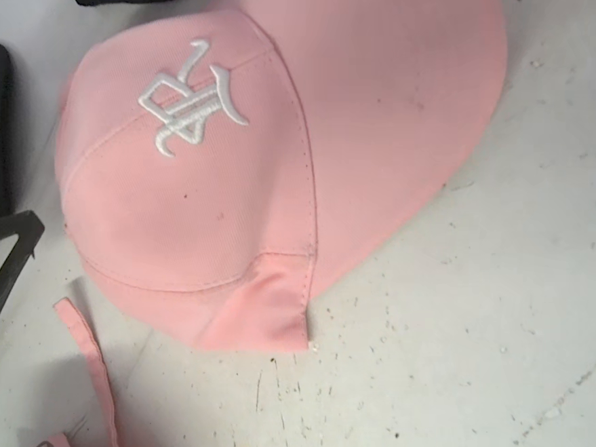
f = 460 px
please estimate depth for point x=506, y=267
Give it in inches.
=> 8.1
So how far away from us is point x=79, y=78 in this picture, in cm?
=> 21.5
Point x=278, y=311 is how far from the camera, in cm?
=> 23.3
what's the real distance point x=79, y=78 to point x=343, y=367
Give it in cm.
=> 18.9
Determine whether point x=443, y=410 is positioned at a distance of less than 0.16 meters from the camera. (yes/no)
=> no
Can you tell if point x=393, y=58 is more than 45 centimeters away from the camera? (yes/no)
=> no
